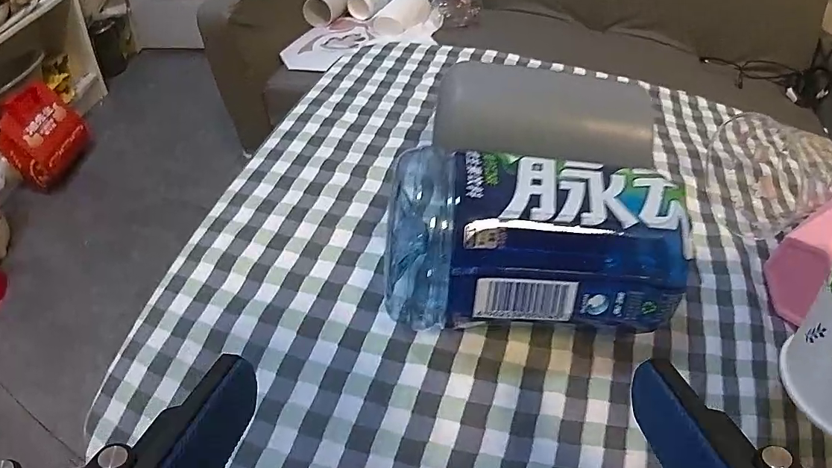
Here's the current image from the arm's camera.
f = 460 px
Of the cup seen at 325,6 and the blue bottle seen at 487,235, the more distant from the viewpoint is the cup.
Measured across, the blue bottle seen at 487,235 comes to 6cm.
